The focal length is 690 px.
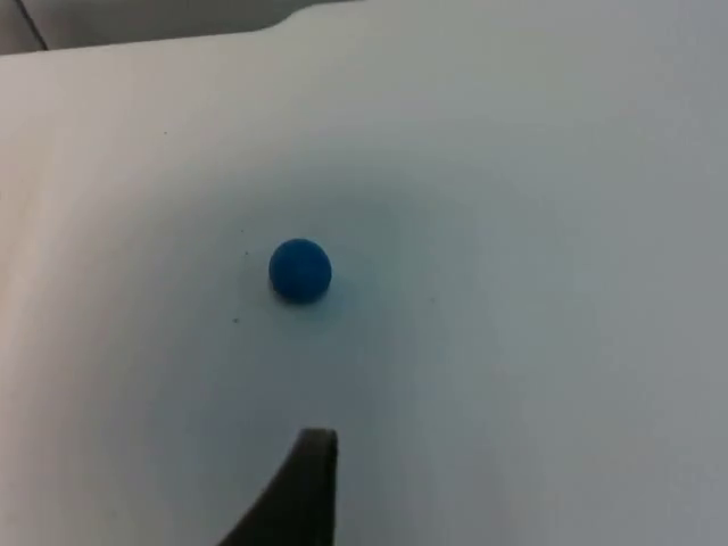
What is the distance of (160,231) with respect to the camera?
0.52 meters

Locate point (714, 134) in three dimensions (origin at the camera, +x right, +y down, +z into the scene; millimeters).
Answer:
(269, -121, 536)

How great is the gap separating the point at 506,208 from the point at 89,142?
0.34m

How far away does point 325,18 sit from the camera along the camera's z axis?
0.64 m

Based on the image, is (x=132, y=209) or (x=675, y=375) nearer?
(x=675, y=375)

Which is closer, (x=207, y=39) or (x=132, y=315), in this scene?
(x=132, y=315)

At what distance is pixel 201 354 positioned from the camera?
0.47m

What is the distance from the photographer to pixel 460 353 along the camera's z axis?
0.46 metres

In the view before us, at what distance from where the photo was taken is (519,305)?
0.47 meters

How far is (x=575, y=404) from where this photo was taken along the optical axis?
0.43m

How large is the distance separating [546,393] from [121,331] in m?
0.29

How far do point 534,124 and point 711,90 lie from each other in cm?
14.6

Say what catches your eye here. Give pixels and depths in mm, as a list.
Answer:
- ball (302,270): 453 mm

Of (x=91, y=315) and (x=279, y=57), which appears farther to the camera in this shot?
(x=279, y=57)

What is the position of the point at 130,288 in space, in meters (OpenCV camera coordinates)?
(-0.167, -0.003, 0.499)

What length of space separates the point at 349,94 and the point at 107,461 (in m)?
0.34

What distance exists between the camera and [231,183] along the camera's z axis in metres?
0.54

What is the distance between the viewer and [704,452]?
0.41m
